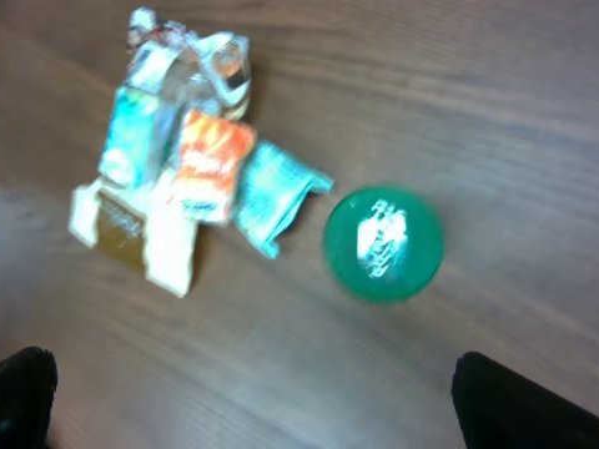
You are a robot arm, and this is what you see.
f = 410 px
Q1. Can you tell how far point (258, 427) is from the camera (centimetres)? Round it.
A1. 33 cm

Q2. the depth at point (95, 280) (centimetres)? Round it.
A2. 39 cm

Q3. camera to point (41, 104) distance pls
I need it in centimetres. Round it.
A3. 41 cm

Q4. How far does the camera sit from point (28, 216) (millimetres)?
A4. 416 mm

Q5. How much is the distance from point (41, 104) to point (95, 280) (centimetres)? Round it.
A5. 20 cm

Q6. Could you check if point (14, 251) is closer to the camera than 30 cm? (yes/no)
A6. no

